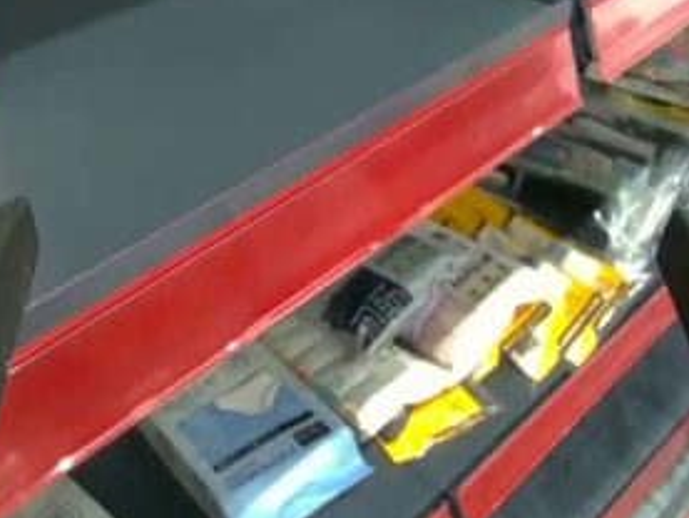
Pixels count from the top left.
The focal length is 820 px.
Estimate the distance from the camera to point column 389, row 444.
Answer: The scene depth at point column 389, row 444 is 670mm.
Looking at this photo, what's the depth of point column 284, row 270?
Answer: In this image, the depth of point column 284, row 270 is roughly 287mm.
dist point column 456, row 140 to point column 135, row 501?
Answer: The actual distance between point column 456, row 140 and point column 135, row 501 is close to 430mm.
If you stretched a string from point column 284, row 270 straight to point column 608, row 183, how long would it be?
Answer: The Euclidean distance from point column 284, row 270 to point column 608, row 183 measures 642mm.
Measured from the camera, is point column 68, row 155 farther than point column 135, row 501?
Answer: no
